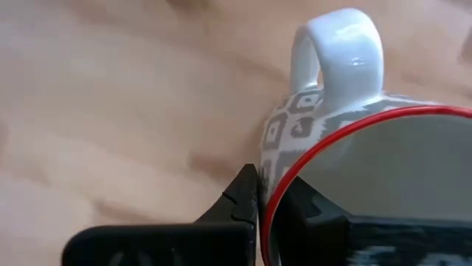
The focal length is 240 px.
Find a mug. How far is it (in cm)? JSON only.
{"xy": [374, 144], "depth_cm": 10.5}
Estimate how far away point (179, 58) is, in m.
0.165
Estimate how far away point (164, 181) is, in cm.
17.9
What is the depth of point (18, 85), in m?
0.161
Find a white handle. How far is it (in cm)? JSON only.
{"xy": [336, 41], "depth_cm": 7.3}
